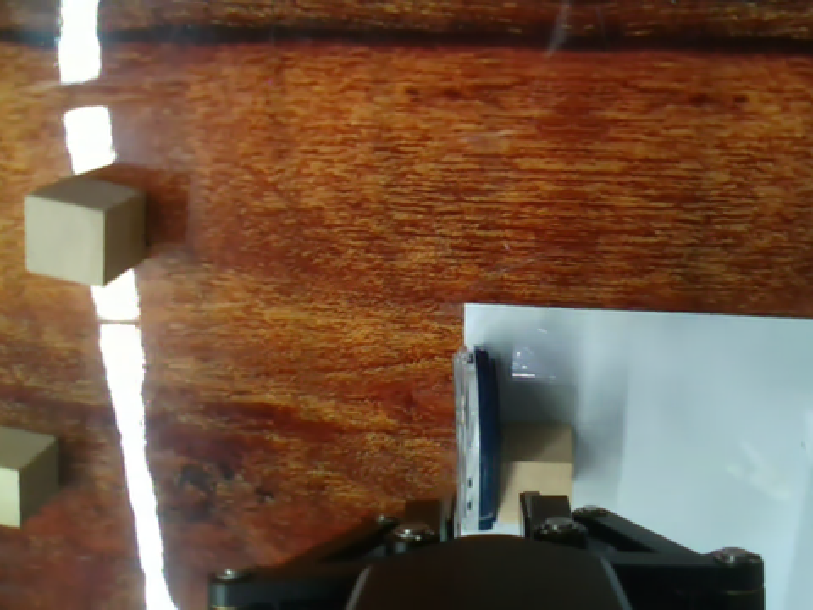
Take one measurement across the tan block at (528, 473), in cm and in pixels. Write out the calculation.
True size ≈ 2.8 cm
Endpoints: (502, 473), (573, 473)
Apparent size = 573 - 502 = 71 px
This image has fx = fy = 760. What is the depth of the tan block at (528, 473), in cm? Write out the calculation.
Depth = focal length · true size / apparent size = 760 · 2.8 / 71 = 30.0 cm
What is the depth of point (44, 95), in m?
0.29
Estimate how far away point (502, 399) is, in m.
0.33
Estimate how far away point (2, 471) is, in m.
0.32
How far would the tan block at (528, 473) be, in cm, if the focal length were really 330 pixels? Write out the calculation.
Depth = focal length · true size / apparent size = 330 · 2.8 / 71 = 13.0 cm
